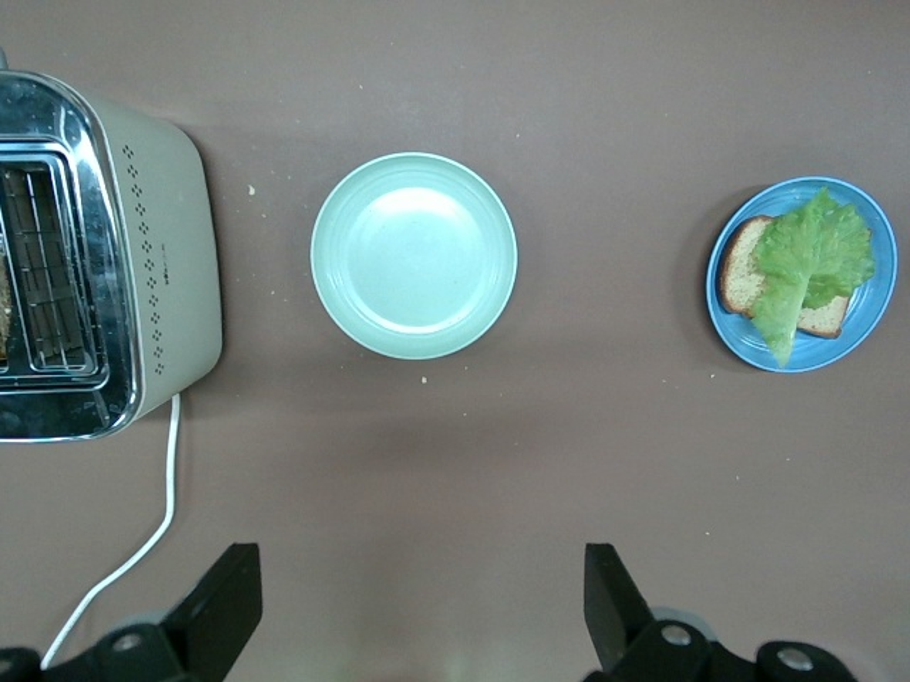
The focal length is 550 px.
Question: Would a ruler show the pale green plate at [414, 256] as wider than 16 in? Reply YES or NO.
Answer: NO

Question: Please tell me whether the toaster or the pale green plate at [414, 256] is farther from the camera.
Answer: pale green plate

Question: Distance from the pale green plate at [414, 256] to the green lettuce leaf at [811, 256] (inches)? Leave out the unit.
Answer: 15.1

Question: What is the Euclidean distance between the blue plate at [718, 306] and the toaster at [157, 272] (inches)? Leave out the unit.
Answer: 20.5

